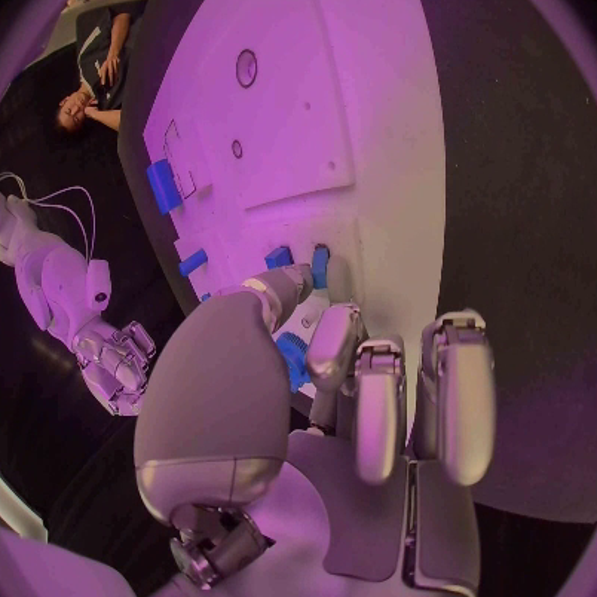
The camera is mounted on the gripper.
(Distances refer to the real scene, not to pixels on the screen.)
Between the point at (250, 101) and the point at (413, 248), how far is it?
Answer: About 5.4 inches apart.
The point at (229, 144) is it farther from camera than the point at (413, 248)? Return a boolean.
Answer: true
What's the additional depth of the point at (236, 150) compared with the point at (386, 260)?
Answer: by 0.9 inches
